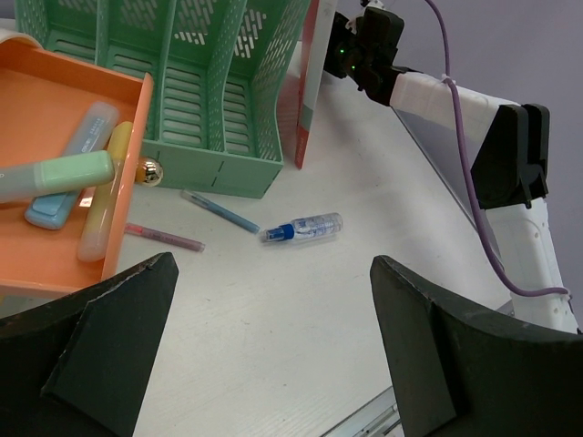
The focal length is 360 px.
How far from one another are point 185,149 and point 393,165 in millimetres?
459

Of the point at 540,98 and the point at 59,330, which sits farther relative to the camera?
the point at 540,98

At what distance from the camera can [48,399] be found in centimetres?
7.3

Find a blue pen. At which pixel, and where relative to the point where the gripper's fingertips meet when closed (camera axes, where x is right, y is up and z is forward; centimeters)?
(219, 210), offset (-8.6, 3.3, 35.8)

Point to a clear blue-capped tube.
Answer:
(303, 227)

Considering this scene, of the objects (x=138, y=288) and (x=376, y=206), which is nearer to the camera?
(x=138, y=288)

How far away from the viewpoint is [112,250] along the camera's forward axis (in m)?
0.210

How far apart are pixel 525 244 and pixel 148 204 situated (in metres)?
0.491

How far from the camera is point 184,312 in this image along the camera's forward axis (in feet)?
1.405

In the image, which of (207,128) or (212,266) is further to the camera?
(207,128)

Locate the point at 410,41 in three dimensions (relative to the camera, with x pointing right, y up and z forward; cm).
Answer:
(29.9, 43.0, 84.3)

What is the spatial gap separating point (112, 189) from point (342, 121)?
1.893 ft

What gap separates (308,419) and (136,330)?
1.254 feet

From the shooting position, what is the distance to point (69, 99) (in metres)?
0.293

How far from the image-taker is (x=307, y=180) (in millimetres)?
617

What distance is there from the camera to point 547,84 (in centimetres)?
65.1

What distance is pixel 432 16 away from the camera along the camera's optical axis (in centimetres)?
78.9

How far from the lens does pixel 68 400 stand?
3.11 inches

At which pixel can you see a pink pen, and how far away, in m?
[163,238], 0.454 m

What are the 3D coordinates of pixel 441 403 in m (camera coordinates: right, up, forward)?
(0.037, -0.042, 0.083)
